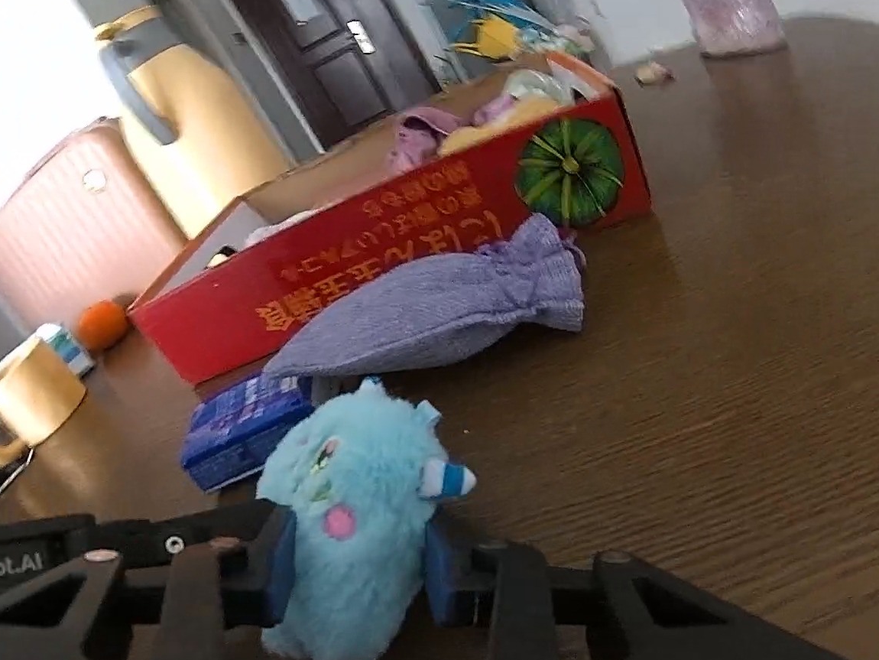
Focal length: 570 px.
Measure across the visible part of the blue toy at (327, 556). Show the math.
Real size ≈ 7.3 cm
Edges: (276, 654), (408, 403)
Apparent size = √((408 - 276)² + (654 - 403)²) = 284 px
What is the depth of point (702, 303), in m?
0.195
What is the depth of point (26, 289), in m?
0.687
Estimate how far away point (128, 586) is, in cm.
9.0
